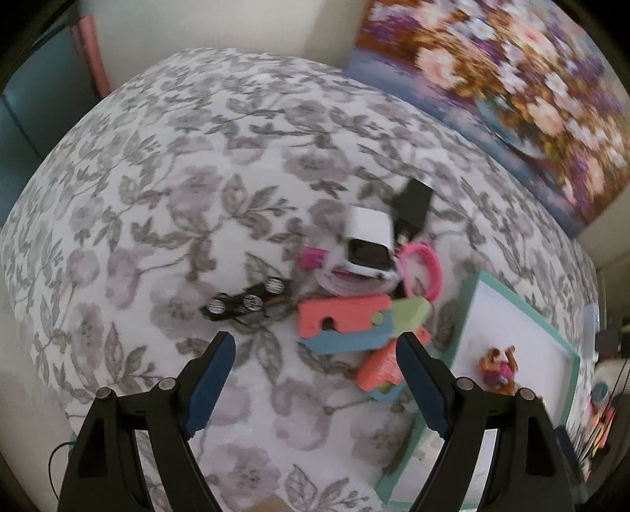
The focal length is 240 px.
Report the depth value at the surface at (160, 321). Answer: 17.8 centimeters
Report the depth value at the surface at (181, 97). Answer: 28.6 centimeters
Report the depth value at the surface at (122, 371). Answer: 15.6 centimeters
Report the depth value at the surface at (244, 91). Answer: 29.7 centimeters
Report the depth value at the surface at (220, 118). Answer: 26.8 centimeters
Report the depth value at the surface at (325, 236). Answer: 22.3 centimeters
